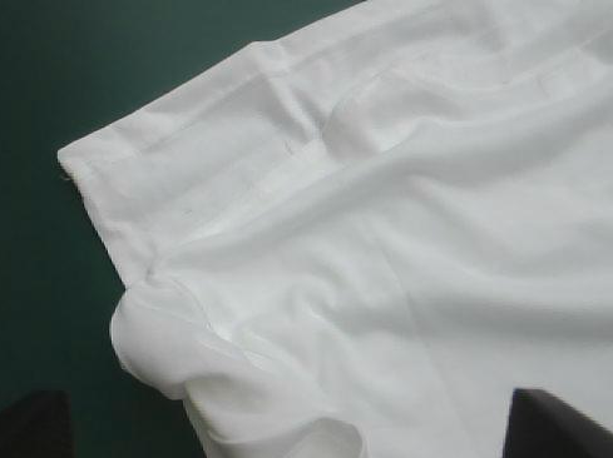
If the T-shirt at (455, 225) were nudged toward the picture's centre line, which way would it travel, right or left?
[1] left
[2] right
[1]
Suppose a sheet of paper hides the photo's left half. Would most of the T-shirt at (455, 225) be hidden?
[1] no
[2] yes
[1]
